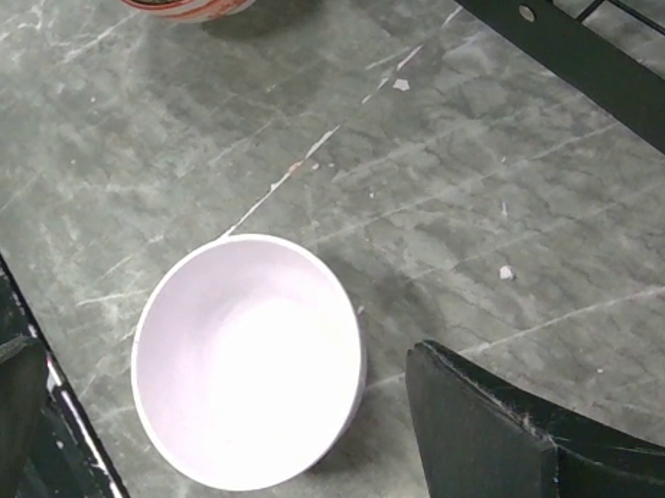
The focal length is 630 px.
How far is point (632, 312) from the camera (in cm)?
25.6
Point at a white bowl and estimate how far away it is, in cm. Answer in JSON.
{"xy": [248, 355], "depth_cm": 32.1}
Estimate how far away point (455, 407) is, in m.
0.115
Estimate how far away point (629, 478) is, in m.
0.065
